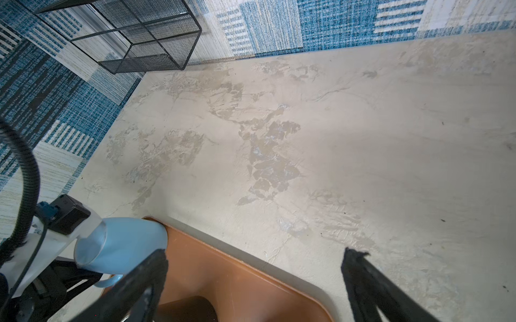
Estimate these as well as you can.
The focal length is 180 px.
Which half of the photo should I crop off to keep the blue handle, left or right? right
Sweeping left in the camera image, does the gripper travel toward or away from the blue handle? toward
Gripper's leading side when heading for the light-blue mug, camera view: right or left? left
